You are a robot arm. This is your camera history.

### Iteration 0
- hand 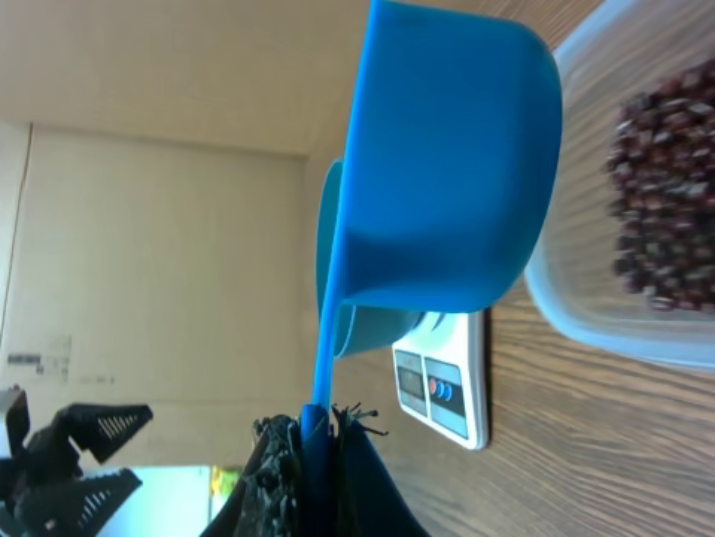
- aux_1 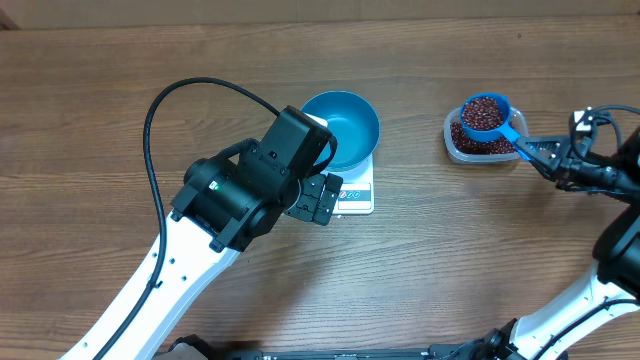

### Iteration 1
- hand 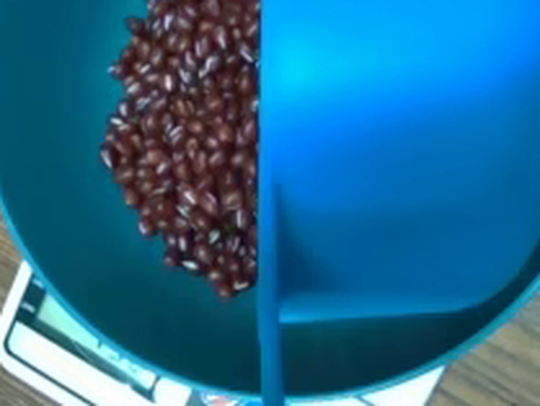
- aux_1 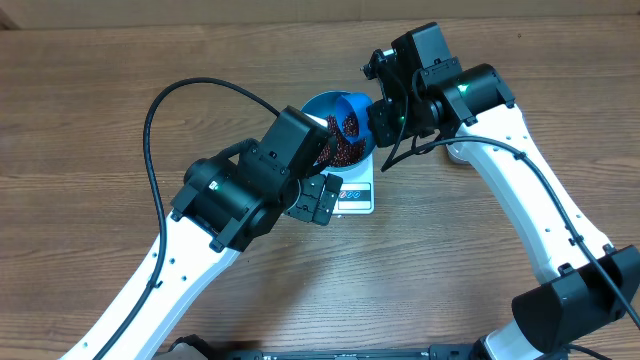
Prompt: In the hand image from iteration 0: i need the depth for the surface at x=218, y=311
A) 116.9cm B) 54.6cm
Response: A

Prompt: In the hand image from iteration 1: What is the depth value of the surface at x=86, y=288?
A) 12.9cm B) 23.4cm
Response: B

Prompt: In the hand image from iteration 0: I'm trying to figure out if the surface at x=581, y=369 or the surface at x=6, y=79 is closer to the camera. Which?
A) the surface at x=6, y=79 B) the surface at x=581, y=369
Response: B

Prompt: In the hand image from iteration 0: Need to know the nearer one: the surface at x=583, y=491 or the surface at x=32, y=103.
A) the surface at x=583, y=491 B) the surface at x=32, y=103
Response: A

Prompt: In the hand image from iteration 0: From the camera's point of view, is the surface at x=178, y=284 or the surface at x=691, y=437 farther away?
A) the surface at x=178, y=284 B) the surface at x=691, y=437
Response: A

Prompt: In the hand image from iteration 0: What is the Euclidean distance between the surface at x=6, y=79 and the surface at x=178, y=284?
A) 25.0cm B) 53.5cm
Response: B

